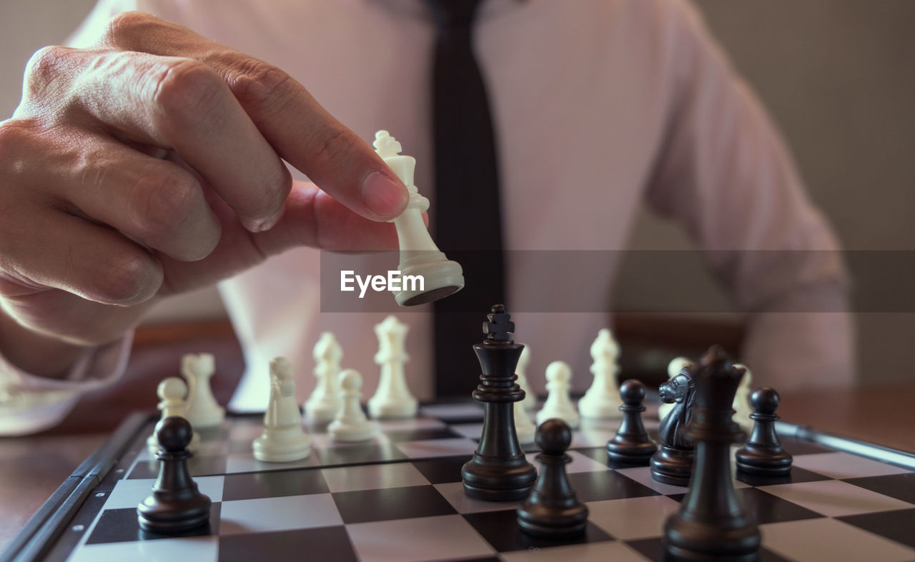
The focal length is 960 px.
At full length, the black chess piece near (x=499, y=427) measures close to 2.2 inches.
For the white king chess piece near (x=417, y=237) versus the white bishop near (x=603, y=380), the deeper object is the white bishop.
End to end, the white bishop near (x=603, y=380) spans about 1.4 inches.
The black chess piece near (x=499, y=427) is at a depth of 10.9 inches.
